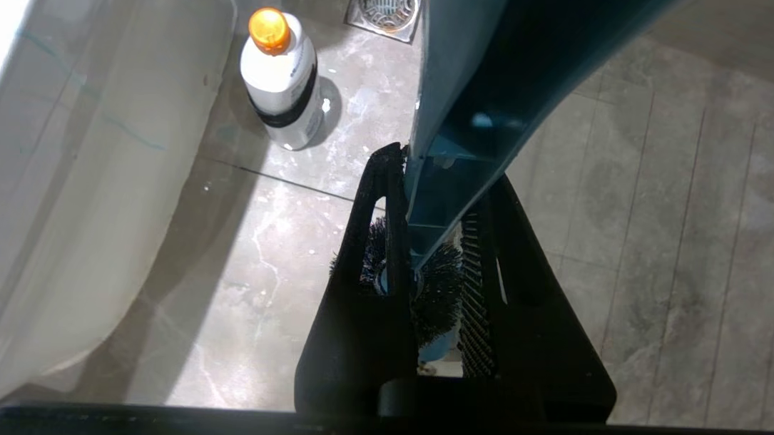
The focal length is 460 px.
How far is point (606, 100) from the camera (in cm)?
65.2
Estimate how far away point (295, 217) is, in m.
0.611
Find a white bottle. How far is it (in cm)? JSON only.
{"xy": [279, 64], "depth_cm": 37.8}
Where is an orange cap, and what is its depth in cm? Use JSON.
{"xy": [269, 31], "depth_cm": 34.8}
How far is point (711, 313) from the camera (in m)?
0.634
